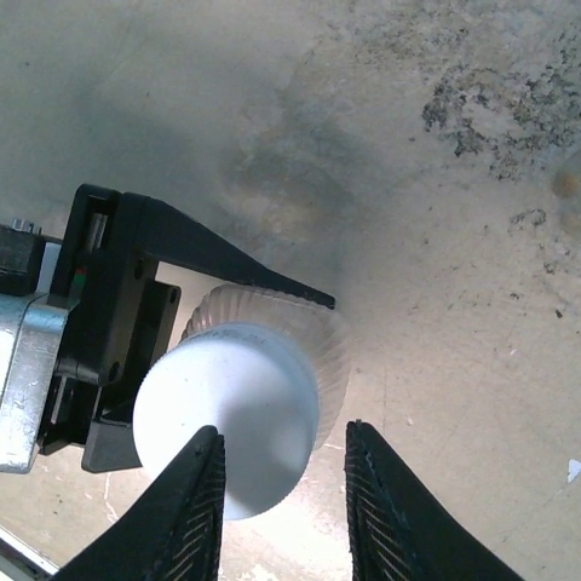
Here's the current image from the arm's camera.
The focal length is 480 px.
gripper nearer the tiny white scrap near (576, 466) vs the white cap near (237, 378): the white cap
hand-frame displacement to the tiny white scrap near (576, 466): right: 6.8 inches, then down: 5.9 inches, then forward: 5.1 inches
